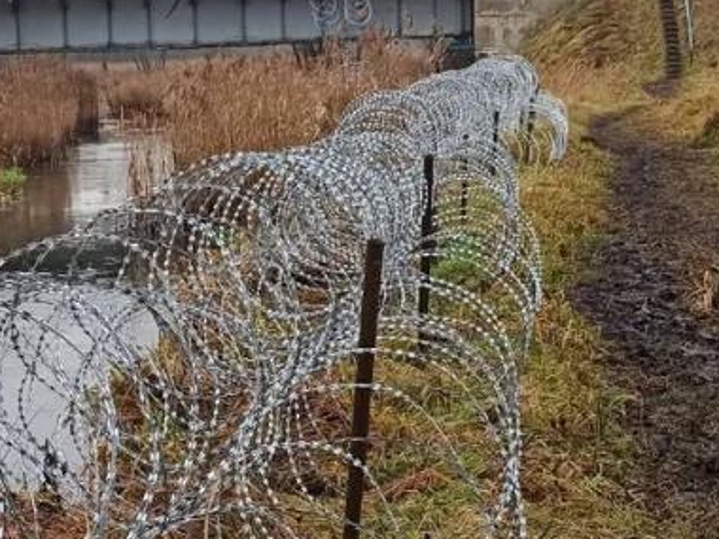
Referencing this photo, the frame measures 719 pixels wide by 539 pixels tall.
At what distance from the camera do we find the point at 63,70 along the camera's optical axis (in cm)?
3344

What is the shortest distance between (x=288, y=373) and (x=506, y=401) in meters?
0.79

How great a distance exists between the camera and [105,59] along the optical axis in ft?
126

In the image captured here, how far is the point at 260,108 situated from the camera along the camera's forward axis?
659 inches

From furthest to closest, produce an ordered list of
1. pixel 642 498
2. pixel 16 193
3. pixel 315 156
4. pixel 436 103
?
1. pixel 16 193
2. pixel 436 103
3. pixel 315 156
4. pixel 642 498

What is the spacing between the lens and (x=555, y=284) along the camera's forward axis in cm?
980

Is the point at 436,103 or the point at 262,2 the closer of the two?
the point at 436,103

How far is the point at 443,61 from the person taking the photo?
1356 inches

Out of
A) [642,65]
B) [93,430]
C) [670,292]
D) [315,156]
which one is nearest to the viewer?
[93,430]

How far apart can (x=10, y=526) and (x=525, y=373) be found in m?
3.41

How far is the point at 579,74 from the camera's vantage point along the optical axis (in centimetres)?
3280

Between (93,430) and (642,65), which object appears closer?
(93,430)

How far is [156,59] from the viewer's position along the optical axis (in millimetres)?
48802

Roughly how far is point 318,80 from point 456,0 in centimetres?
1740

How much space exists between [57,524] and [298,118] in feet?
40.6

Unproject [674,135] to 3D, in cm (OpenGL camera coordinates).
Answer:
(427, 182, -2092)

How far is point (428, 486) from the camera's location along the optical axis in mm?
5613

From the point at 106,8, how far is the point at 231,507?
32883 mm

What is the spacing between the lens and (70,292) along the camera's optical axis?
148 inches

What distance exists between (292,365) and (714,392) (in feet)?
13.1

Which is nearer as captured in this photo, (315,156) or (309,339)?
(309,339)

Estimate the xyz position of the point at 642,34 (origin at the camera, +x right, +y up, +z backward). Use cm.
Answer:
(645, 538, -3533)

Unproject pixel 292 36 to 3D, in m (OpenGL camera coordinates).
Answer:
(-1.60, 5.38, -34.55)
